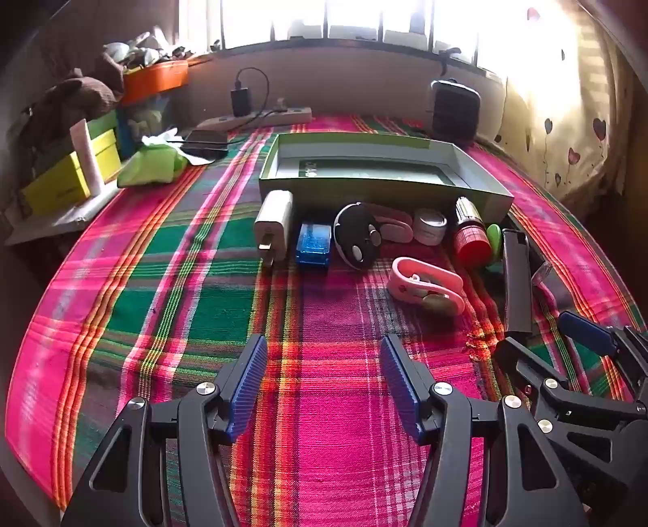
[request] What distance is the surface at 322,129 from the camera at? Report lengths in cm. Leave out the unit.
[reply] 41.3
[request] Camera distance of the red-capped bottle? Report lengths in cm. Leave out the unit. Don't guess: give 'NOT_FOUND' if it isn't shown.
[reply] 15.1
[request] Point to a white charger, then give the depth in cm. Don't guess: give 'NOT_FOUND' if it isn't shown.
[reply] 275,227, 14.8 cm
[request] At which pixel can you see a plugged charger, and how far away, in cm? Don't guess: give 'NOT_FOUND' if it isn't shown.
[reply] 241,101, 42.2 cm
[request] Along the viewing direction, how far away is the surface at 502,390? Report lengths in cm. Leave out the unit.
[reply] 10.1
